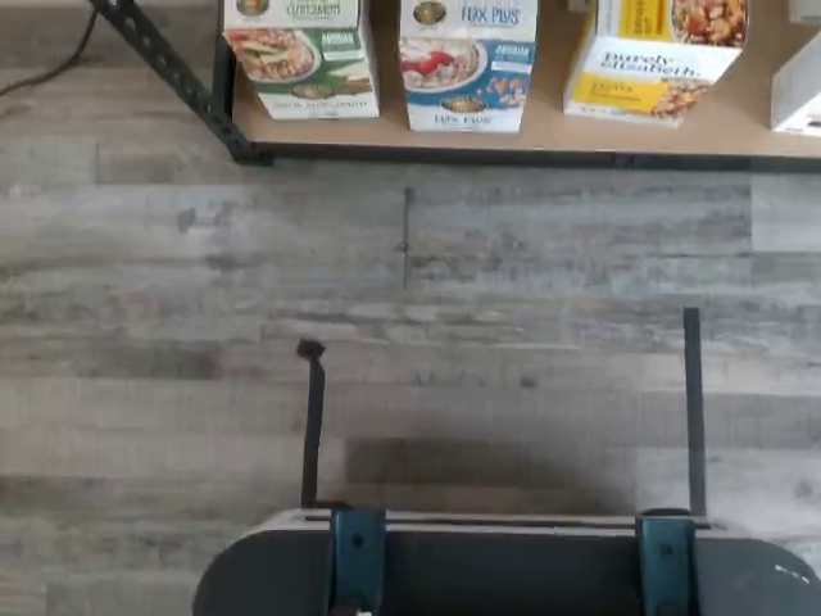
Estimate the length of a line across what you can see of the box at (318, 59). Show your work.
Actual size ≈ 13.0 cm
Opposite edges: (239, 59), (373, 59)
Size in pixels = 373 - 239 = 134 px
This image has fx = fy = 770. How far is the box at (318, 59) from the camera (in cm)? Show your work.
Depth = focal length * actual size / size in pixels = 770 * 13.0 / 134 = 74.7 cm
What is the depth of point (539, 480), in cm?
93.1
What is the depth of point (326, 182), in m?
0.978
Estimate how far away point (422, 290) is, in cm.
95.8
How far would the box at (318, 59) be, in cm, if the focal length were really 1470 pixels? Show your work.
Depth = focal length * actual size / size in pixels = 1470 * 13.0 / 134 = 142.6 cm
